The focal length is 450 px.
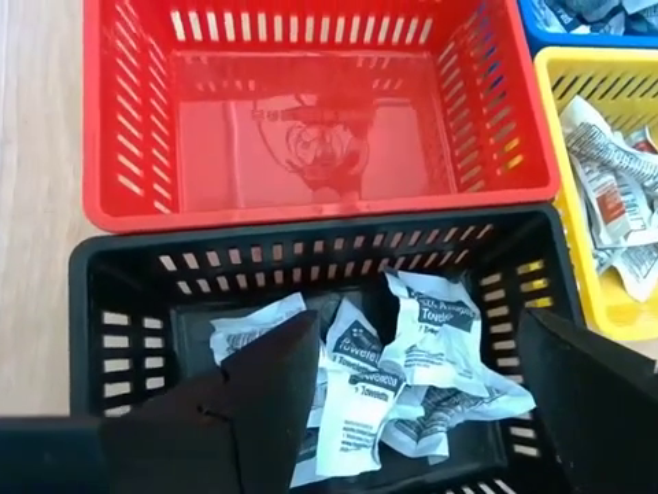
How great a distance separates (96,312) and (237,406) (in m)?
0.086

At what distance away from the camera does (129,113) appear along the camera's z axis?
0.156 meters

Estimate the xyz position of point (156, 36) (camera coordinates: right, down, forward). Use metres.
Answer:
(-0.070, -0.087, 0.190)

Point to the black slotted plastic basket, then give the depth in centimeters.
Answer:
(114, 294), 13.9 centimeters

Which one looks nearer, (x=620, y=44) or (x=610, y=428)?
(x=610, y=428)

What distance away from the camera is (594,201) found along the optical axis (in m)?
0.193

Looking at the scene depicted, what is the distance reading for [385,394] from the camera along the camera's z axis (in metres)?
0.155

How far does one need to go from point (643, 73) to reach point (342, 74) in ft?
0.437

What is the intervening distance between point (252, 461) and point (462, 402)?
0.394 feet

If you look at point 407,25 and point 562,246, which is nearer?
point 562,246

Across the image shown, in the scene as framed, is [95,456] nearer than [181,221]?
Yes

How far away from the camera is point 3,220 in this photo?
182 millimetres

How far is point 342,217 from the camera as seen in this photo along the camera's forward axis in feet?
0.455

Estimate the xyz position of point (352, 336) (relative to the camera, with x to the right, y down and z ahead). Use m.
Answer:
(0.009, 0.034, 0.166)

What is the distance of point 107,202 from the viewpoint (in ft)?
0.439

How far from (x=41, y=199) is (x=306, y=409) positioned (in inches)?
5.99

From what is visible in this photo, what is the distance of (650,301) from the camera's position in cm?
19.9

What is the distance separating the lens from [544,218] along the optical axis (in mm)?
149
